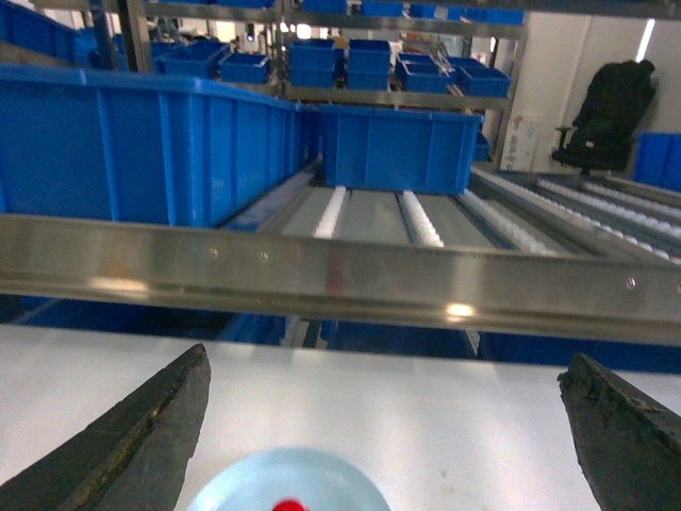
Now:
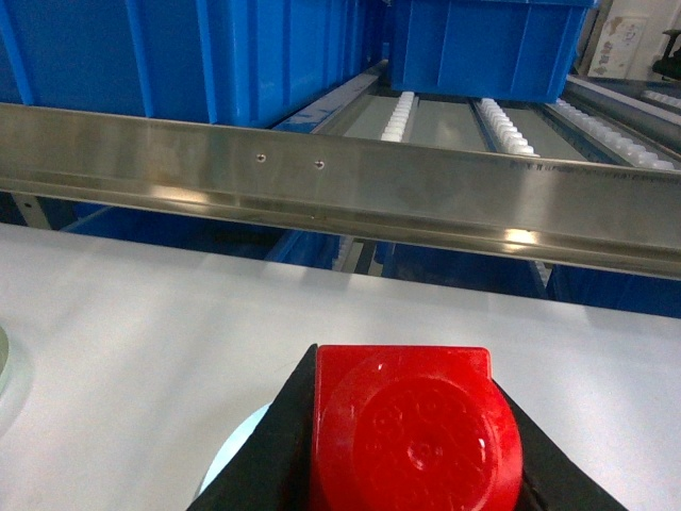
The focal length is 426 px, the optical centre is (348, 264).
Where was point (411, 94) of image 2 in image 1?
[342, 189]
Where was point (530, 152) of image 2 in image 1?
[437, 241]
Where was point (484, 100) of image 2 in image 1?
[405, 193]
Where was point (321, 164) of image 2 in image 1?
[266, 256]
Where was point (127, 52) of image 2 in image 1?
[100, 170]
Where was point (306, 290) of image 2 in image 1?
[255, 365]
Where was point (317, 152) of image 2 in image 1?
[262, 247]
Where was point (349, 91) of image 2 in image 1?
[288, 190]
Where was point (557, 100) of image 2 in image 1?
[465, 190]
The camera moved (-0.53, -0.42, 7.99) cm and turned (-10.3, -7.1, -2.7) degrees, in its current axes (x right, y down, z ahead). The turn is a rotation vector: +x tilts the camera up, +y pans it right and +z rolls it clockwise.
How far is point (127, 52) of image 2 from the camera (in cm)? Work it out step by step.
Match in image 1: (100, 170)
Lens distortion: small
With the camera's turn undone = (100, 170) rotated by (10.3, 7.1, 2.7) degrees = (161, 84)
Disparity in x = 161 - 127 = 34 px
Pixels from centre = 161 - 348 = -187 px
Depth = (focal length * move right - pixels from centre * move ahead) / disparity = (426 * (-0.53) - (-187) * 7.99) / 34 = (-225.78 - (-1494.13)) / 34 = 1268.35 / 34 = 37.3 cm
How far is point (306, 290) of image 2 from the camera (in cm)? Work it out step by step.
Match in image 1: (255, 365)
Lens distortion: small
With the camera's turn undone = (255, 365) rotated by (10.3, 7.1, 2.7) degrees = (308, 282)
Disparity in y = 282 - 290 = -8 px, too small to triangulate
Depth ~ 48.8 cm
